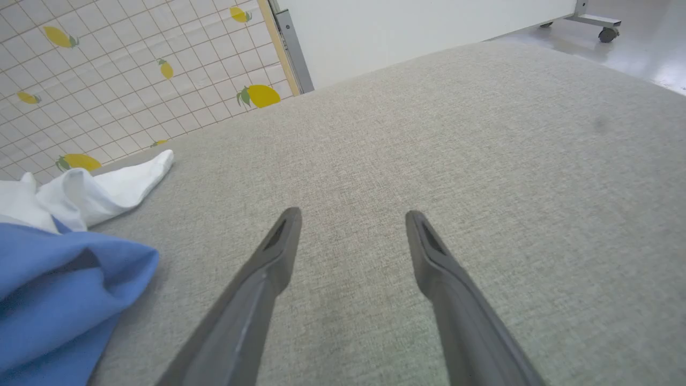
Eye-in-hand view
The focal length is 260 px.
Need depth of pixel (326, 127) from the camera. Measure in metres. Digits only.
0.233
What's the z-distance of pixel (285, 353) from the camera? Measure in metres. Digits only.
0.104
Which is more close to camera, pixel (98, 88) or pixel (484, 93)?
pixel (484, 93)
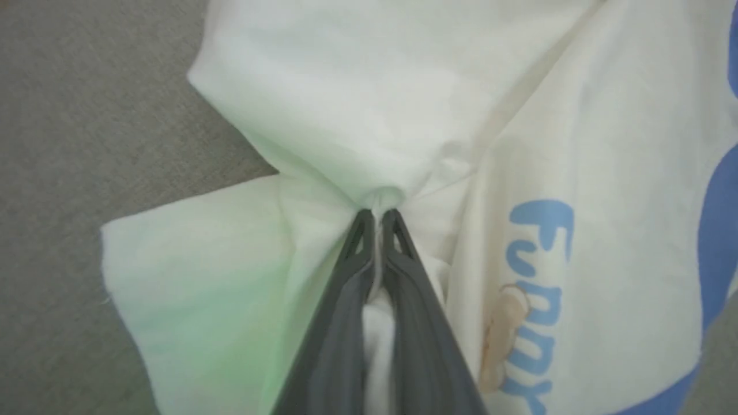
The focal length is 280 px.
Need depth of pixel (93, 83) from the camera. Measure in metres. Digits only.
0.087
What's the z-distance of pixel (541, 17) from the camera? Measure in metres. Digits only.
0.127
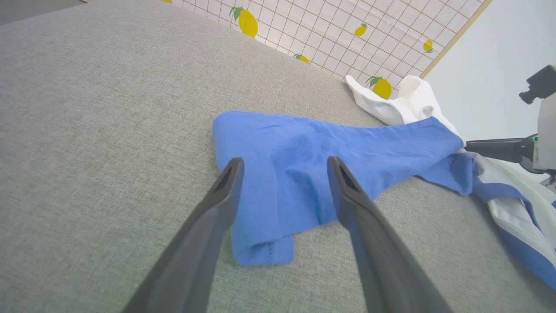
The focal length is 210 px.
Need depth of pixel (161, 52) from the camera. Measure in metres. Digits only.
0.228
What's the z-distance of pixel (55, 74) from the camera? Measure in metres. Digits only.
0.165
